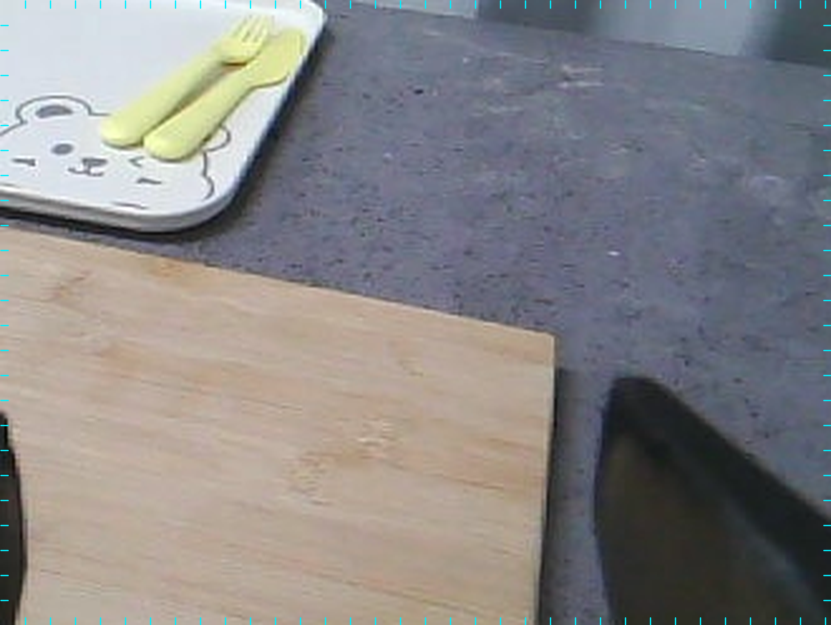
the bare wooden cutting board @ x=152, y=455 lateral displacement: 47 millimeters to the left
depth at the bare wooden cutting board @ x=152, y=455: 371 millimeters
